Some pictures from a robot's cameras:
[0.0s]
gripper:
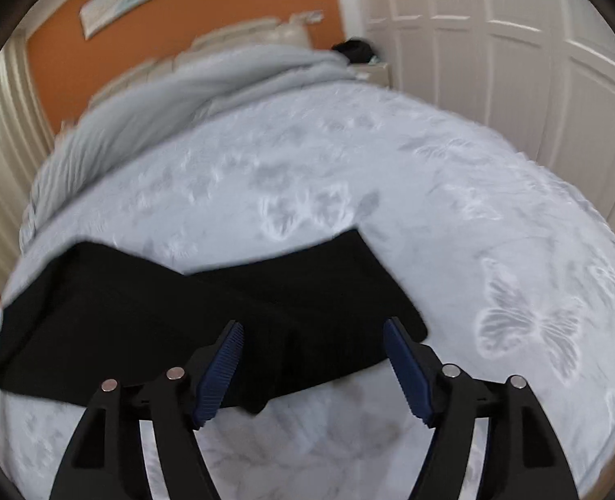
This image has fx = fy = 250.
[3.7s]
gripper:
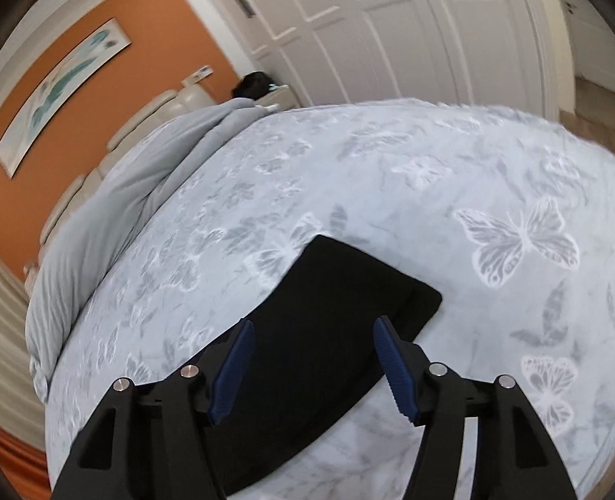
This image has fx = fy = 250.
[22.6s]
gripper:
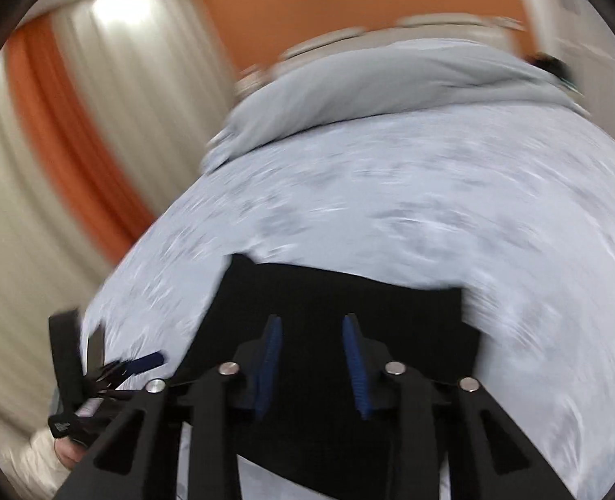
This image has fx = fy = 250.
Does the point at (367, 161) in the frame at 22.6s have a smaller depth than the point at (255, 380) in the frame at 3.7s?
No
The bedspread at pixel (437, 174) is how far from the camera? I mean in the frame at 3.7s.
24.9cm
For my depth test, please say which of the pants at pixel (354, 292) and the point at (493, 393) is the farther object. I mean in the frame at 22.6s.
The pants at pixel (354, 292)
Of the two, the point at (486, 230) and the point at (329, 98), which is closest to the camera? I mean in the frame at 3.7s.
The point at (486, 230)
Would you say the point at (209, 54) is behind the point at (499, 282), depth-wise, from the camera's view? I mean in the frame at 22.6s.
Yes
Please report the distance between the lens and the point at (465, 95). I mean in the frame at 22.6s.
64.4cm
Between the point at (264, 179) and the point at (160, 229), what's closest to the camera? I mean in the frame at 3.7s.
The point at (264, 179)
